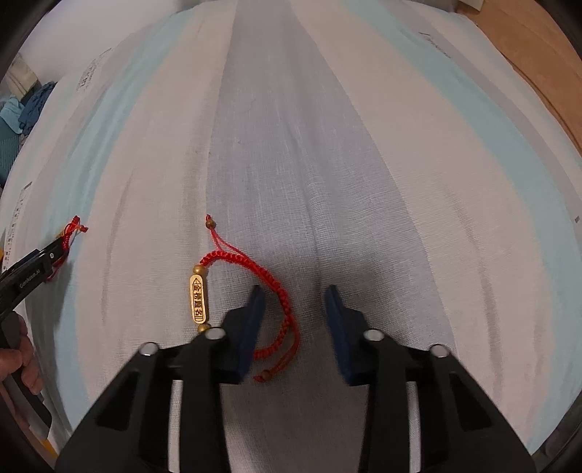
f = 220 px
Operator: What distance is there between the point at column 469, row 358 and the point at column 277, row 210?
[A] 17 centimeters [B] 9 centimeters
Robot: [A] 17 centimeters
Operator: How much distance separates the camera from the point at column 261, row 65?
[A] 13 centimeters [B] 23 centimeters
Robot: [B] 23 centimeters
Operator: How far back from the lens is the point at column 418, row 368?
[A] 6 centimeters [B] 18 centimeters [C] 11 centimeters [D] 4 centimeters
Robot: [A] 6 centimeters
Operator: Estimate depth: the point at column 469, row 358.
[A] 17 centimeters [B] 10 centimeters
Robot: [B] 10 centimeters
